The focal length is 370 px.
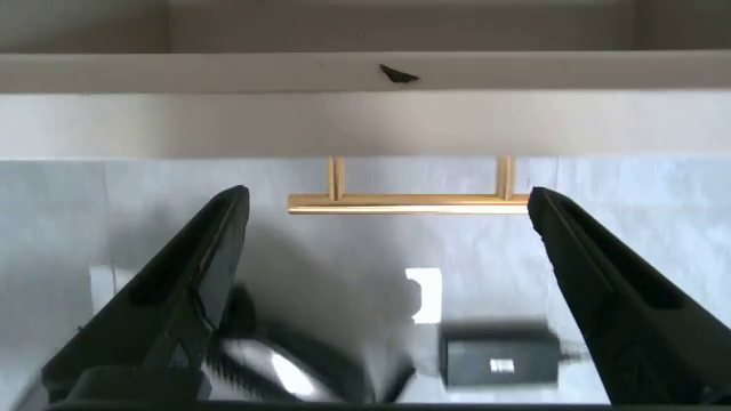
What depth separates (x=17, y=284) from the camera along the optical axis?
2.448 ft

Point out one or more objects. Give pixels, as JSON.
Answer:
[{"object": "handle", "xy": [406, 204]}]
